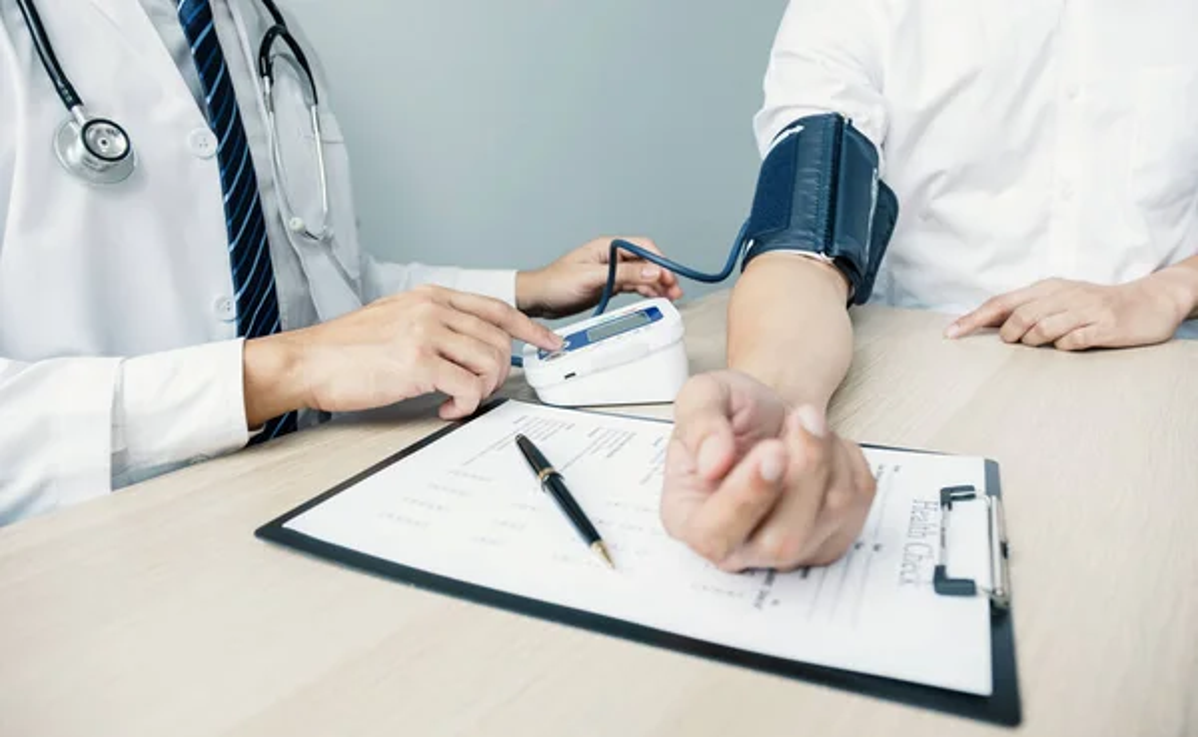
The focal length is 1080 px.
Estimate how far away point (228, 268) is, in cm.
74.8
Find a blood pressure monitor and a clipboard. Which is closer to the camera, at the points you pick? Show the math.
Blood pressure monitor: at (613, 358), depth ≈ 62.9 cm
Clipboard: at (687, 646), depth ≈ 39.8 cm
Comparison: 39.8 < 62.9
Closer to the camera: clipboard
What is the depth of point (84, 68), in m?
0.69
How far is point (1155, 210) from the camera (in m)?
0.84
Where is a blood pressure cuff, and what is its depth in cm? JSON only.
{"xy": [825, 200], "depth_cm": 72.3}
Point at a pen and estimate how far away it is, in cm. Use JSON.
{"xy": [564, 498], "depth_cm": 48.2}
